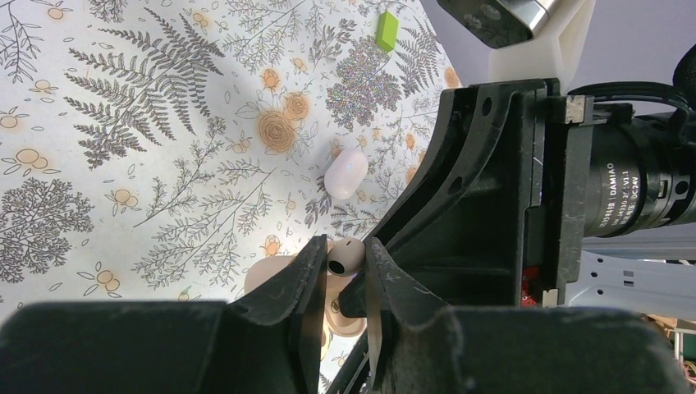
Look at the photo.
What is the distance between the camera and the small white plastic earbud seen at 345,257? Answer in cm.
14.2 centimeters
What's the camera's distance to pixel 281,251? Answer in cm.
35.1 centimeters
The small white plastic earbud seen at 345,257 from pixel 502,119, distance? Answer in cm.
8.0 centimeters
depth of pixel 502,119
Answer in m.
0.132 meters
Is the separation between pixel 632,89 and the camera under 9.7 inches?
yes
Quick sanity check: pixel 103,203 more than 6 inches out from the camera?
yes
